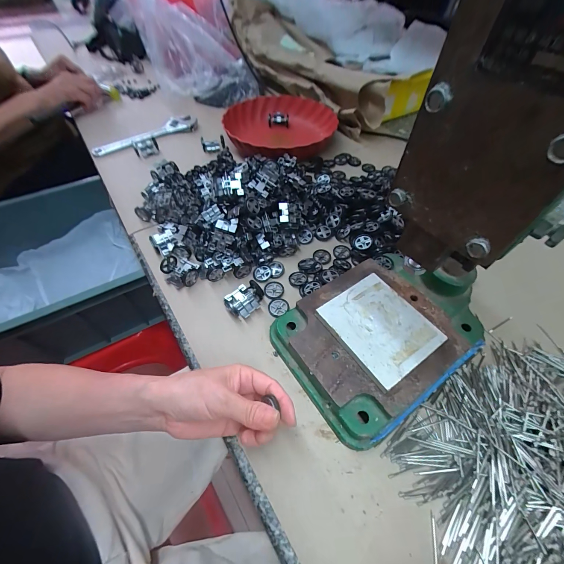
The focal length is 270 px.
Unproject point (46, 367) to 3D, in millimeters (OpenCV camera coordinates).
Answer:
(-260, 94, 302)

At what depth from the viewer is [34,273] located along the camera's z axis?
68.3 cm

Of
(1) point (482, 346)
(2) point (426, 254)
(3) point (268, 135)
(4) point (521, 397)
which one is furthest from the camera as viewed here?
(3) point (268, 135)

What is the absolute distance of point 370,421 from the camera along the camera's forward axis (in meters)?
0.26

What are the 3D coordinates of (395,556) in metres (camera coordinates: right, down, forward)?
(0.094, 0.227, 0.226)

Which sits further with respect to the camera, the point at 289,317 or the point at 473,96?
the point at 289,317

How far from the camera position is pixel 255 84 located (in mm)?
706

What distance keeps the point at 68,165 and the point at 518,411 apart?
933mm

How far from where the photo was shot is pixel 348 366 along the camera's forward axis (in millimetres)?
280

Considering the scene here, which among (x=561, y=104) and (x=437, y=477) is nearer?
(x=561, y=104)

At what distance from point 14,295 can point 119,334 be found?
0.876 ft

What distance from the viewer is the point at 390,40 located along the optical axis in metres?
0.92

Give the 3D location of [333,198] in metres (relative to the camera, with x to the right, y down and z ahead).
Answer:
(0.087, -0.140, 0.457)

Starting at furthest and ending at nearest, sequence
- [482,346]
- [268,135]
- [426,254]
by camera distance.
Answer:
[268,135], [482,346], [426,254]

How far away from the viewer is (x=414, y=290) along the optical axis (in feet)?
1.11

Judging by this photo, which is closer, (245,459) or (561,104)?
(561,104)

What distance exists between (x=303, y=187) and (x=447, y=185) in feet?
0.93

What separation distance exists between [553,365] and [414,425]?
190mm

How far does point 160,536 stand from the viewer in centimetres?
39.8

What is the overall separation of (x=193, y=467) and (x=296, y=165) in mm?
536

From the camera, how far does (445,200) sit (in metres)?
0.16

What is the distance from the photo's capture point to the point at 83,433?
0.27 m

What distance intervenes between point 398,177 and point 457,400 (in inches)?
10.12
